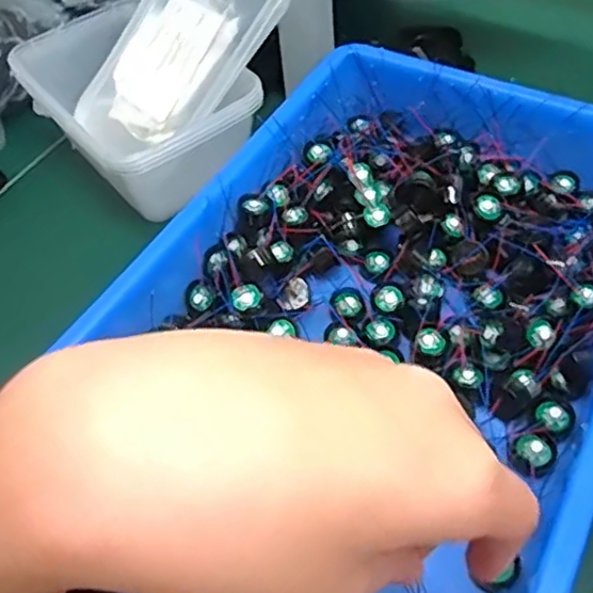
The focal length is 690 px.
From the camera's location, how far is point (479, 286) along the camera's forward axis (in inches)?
15.44

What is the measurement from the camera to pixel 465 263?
39.7cm

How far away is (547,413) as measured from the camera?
34.6 centimetres

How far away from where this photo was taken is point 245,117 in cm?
43.6

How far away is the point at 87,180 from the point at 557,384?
35.5 centimetres

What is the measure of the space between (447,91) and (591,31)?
20.4 centimetres

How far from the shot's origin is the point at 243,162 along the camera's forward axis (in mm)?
411

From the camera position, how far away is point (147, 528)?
5.00 inches

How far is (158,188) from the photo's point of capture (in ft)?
1.474

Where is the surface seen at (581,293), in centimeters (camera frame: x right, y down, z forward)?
(15.1, -0.2, 36.2)

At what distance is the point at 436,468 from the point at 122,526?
2.68 inches

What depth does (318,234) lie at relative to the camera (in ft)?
1.343

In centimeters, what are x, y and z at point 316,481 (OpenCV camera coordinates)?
(0.4, 3.6, 14.0)

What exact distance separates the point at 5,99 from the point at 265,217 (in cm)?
27.1

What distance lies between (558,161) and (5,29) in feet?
1.435

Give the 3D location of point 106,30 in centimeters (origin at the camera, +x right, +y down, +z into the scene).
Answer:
(-14.5, -20.3, 51.3)

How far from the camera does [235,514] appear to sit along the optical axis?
132mm
